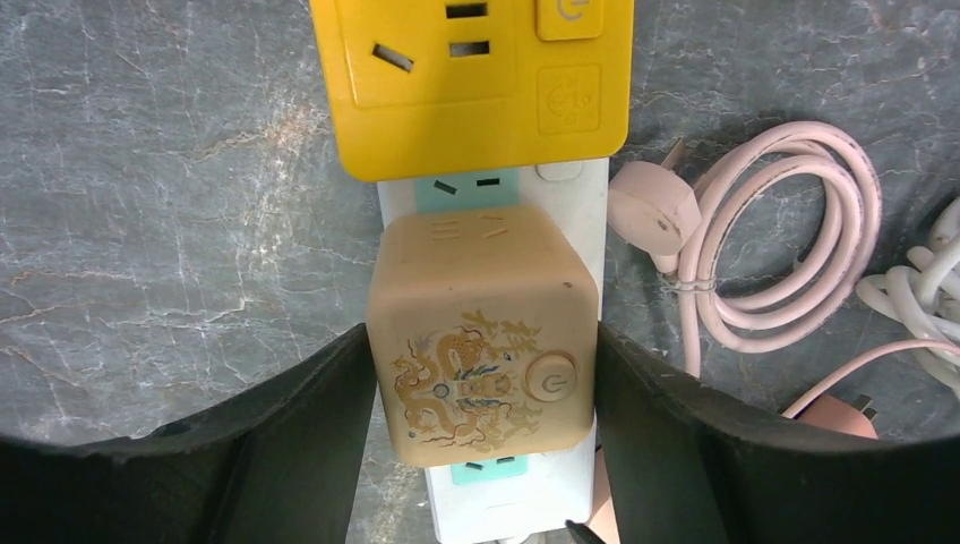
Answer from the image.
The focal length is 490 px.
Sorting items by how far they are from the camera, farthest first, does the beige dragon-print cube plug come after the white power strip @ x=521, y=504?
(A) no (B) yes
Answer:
B
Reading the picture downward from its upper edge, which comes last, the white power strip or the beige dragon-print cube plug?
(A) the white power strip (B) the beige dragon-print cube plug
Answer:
A
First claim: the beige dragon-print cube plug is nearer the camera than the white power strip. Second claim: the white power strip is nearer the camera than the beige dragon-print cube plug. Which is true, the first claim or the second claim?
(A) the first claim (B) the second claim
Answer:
A
